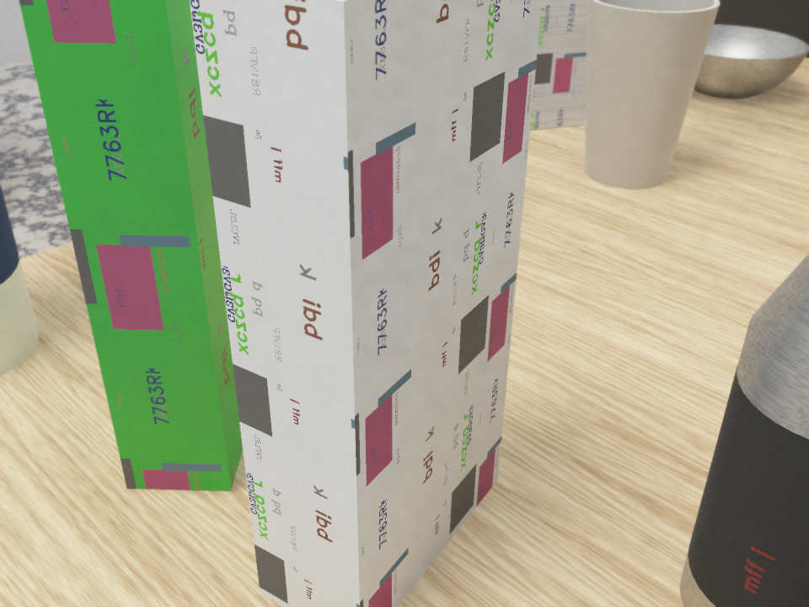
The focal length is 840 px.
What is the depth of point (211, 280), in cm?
27.1
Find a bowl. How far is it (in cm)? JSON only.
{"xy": [747, 72], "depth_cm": 67.1}
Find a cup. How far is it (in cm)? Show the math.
Pixel: (640, 85)
Opposite edges: (585, 93), (691, 95)
Apparent size = √((691 − 585)² + (95 − 93)²) = 106 px
True size ≈ 6.4 cm
Depth = focal length × true size / apparent size = 840 × 6.4 / 106 = 50.7 cm
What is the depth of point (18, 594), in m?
0.267
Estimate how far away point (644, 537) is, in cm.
29.0
